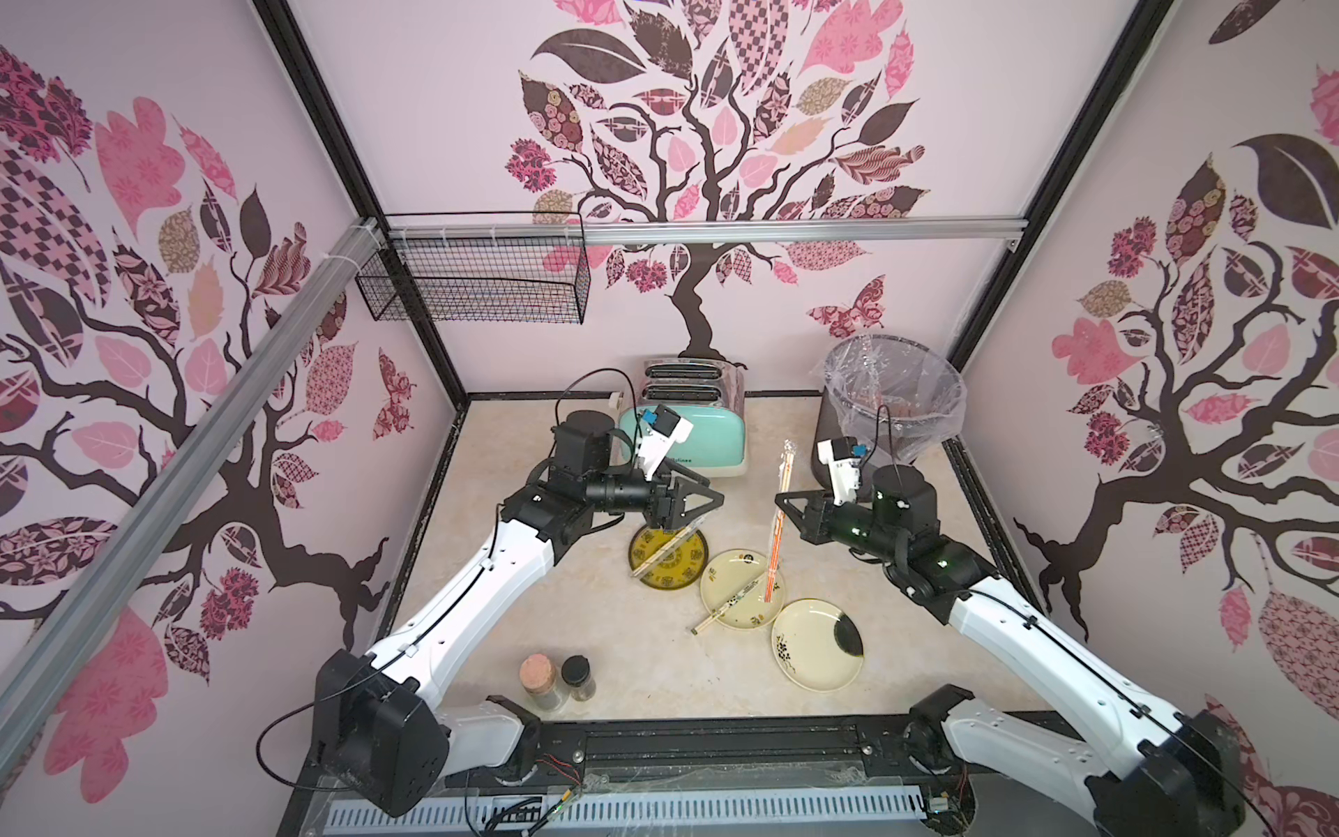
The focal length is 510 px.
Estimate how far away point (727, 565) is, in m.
0.920
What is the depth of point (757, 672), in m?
0.828
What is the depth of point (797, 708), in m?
0.798
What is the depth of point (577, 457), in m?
0.569
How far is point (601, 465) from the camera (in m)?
0.600
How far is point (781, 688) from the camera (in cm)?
81.7
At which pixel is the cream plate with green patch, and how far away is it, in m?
(816, 645), 0.859 m
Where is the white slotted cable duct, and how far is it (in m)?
(897, 802), 0.720 m
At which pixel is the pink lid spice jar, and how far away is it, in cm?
(538, 673), 72.6 cm
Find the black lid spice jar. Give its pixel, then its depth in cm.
(576, 668), 73.9 cm
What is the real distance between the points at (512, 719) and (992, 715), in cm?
59.2
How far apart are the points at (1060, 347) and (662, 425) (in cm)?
76.8
